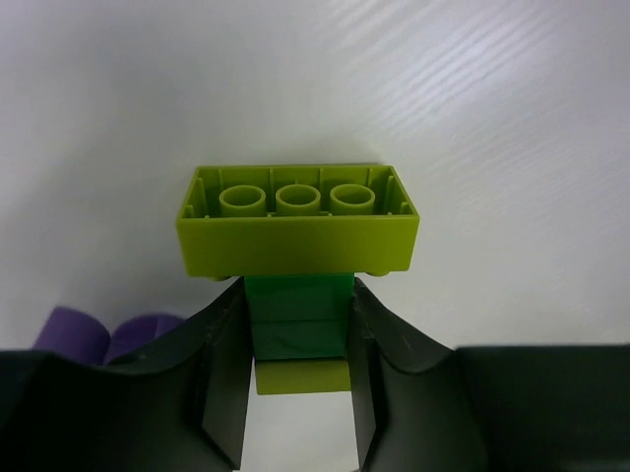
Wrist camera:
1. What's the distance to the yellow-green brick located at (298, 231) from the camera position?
approximately 10.0 centimeters
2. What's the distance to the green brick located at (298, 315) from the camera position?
approximately 12.2 centimeters
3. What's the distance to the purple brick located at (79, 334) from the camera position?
approximately 13.5 centimeters
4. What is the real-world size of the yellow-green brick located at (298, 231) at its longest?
approximately 6.2 centimeters
